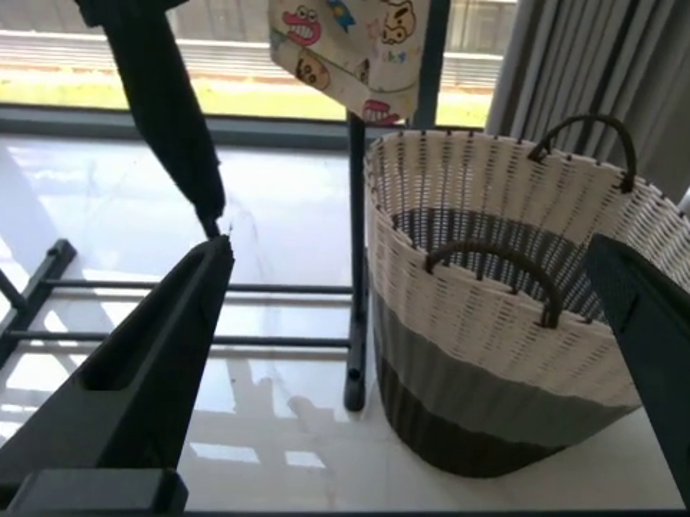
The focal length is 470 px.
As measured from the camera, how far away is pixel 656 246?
57.3cm

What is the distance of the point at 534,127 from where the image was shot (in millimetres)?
1045

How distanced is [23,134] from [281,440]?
1080 mm

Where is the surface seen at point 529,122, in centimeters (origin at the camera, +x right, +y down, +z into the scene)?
(42.5, -31.2, 104.4)

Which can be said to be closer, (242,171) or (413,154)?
(413,154)

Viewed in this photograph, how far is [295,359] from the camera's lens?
864mm

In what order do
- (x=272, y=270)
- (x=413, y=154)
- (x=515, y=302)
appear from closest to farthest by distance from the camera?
(x=515, y=302), (x=413, y=154), (x=272, y=270)

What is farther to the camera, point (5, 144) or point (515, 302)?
point (5, 144)

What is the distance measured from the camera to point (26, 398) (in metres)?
0.787

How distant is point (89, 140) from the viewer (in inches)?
48.80

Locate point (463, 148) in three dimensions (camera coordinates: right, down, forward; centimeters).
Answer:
(17.9, -16.5, 69.2)

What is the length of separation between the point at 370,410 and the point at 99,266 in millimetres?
616

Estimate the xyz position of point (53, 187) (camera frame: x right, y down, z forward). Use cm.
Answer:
(-68.0, -16.7, 112.4)

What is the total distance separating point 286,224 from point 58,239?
483mm

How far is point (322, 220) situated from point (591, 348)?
71.1cm

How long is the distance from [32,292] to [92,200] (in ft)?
0.893

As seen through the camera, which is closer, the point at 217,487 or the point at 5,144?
the point at 217,487

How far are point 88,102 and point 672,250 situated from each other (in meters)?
1.418

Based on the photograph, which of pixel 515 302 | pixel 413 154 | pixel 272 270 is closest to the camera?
pixel 515 302

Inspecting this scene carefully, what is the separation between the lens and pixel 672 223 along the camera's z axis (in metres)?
0.561

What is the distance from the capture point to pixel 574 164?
640mm

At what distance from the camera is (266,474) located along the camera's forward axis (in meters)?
0.743

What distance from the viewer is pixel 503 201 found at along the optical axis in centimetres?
71.5
